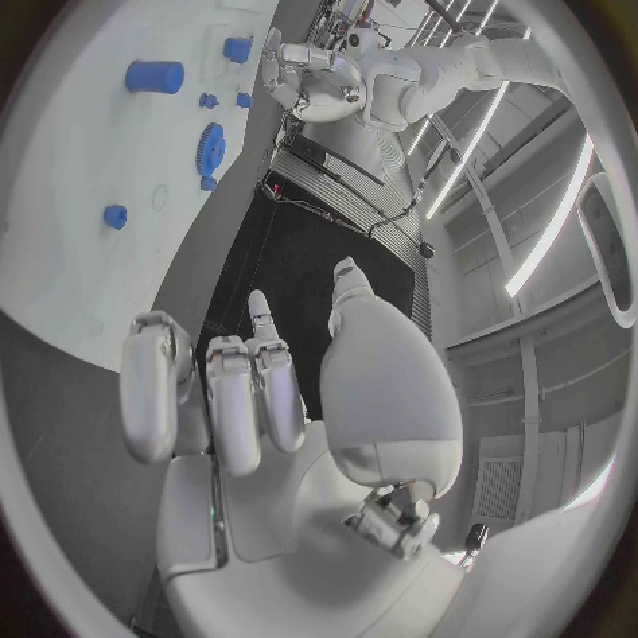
the surface at [214, 158] depth value - 18.1cm
the surface at [335, 232] distance from viewpoint - 110.4cm
the surface at [291, 337] depth estimate - 91.8cm
estimated 3D distance, the surface at [264, 205] to the surface at [335, 232] - 45.9cm
depth separation the surface at [291, 334] to the surface at [412, 283] - 49.7cm
the surface at [456, 374] depth (from camera) - 171.1cm
